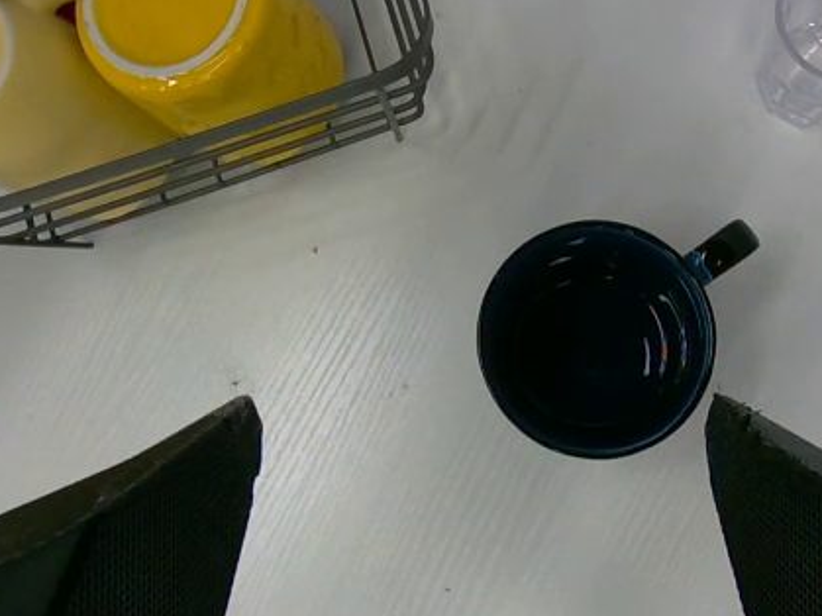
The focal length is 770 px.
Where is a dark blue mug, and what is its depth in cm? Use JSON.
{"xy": [595, 314], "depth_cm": 36.6}
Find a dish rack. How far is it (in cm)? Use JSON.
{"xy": [385, 30], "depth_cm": 40.0}
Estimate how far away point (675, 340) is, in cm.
32.2
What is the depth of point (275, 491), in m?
0.379
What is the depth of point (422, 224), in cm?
38.6
